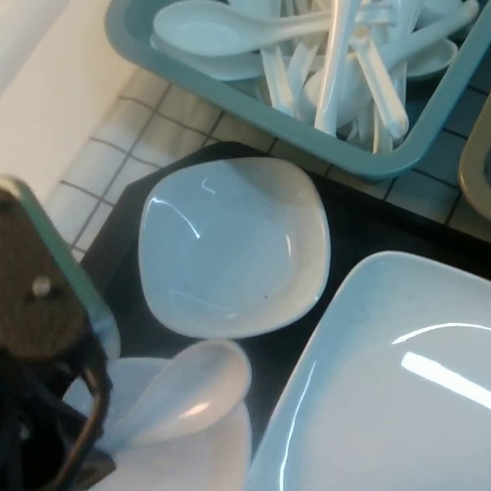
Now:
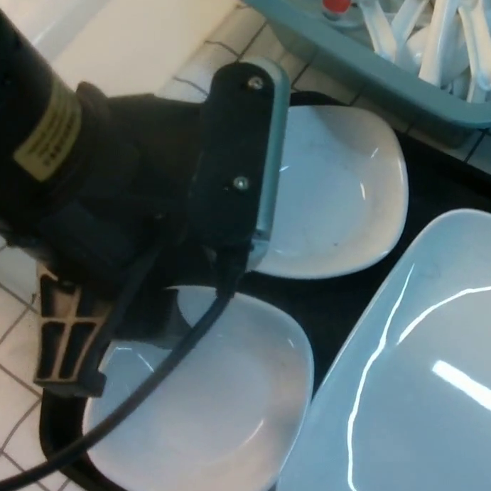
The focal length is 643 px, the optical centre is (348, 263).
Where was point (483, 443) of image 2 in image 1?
[424, 479]
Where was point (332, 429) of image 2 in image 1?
[278, 483]
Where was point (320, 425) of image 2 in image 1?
[266, 481]
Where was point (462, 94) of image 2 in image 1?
[370, 139]
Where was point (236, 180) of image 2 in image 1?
moved
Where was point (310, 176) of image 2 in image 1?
[234, 230]
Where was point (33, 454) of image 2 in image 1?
out of view
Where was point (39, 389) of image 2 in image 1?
out of view
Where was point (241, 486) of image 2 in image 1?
out of view
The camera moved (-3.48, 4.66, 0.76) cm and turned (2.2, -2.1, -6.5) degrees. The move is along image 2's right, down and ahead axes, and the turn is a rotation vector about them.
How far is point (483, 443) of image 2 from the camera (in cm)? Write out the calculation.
Match in image 1: (424, 479)
Lens distortion: small
Corrected for the turn = (424, 479) rotated by (-2.2, 2.1, 6.5) degrees = (422, 517)
Parallax in y = 517 - 443 = 74 px
Pixels from centre = 517 - 263 = 254 px
Depth = (focal length * move down - pixels from centre * move ahead) / parallax = (643 * 4.66 - 254 * 0.76) / 74 = (2996.38 - 193.04) / 74 = 2803.34 / 74 = 37.9 cm
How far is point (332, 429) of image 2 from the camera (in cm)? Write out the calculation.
Match in image 1: (278, 483)
Lens distortion: small
Corrected for the turn = (278, 483) rotated by (-2.2, 2.1, 6.5) degrees = (275, 502)
Parallax in y = 502 - 429 = 73 px
Pixels from centre = 502 - 263 = 239 px
Depth = (focal length * move down - pixels from centre * move ahead) / parallax = (643 * 4.66 - 239 * 0.76) / 73 = (2996.38 - 181.64) / 73 = 2814.74 / 73 = 38.6 cm
